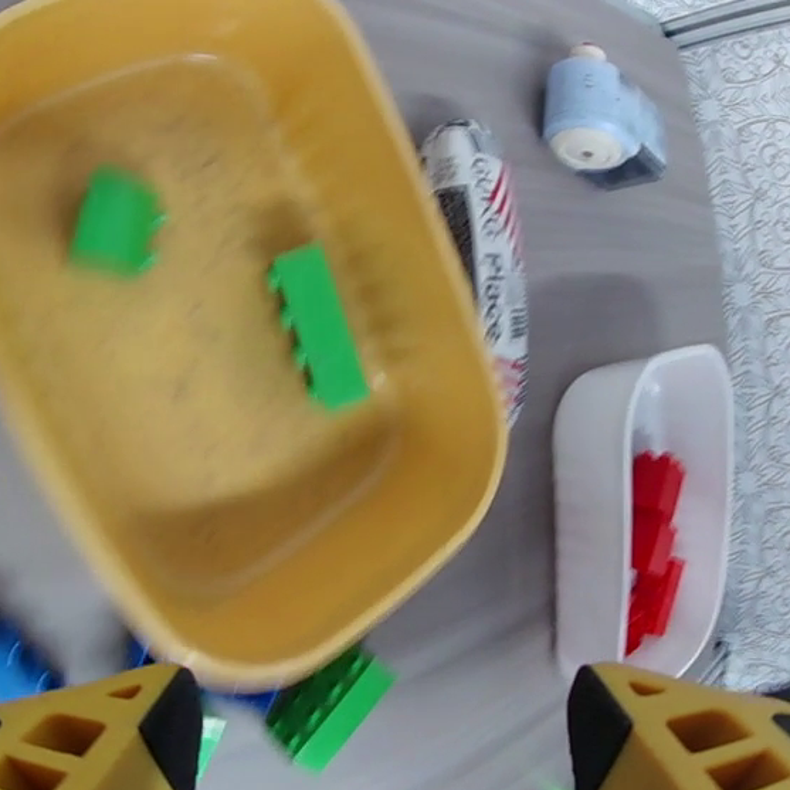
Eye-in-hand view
From the camera's view, the small white-grey gadget is located, with respect to the hand, on the right.
Along the image's vertical axis, the patterned packet is displaced from the white bin @ (x=586, y=467) in this direction: up.
The white bin @ (x=586, y=467) is, relative to the gripper in this image, on the right.
With respect to the patterned packet, the fingertips show up on the left side of the frame.
Vertical direction of the white bin @ (x=586, y=467) from the small white-grey gadget in the frame: down
